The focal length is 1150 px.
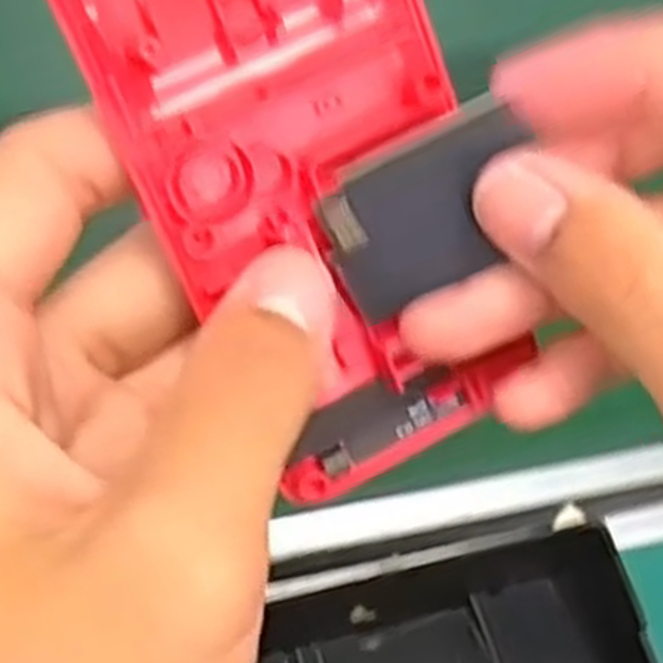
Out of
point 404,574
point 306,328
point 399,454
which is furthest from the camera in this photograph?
point 404,574

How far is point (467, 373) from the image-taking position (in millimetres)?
235

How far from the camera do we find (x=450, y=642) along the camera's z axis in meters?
0.399

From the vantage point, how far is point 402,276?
0.217 m

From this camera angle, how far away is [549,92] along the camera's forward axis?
7.95 inches

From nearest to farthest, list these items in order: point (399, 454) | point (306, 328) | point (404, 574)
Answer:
point (306, 328)
point (399, 454)
point (404, 574)

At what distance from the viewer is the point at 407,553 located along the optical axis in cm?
43.3

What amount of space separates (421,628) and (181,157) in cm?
25.0

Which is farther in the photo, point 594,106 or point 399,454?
point 399,454

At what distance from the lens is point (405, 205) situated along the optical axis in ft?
0.694

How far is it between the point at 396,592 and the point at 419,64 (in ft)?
0.825

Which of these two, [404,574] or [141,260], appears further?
[404,574]

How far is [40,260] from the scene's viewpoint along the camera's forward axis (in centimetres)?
19.5

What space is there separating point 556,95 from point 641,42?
0.055ft

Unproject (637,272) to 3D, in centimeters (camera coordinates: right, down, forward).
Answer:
(5.1, -1.0, 19.2)

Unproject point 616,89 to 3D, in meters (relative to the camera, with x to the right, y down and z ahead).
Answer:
(0.049, -0.041, 0.199)

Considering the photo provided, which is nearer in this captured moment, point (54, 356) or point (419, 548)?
point (54, 356)

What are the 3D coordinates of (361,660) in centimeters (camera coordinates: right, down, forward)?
(1.0, 11.5, 39.7)

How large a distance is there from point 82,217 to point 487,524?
271 mm

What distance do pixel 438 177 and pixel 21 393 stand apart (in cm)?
8.3

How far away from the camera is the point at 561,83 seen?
201mm

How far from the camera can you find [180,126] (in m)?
0.203
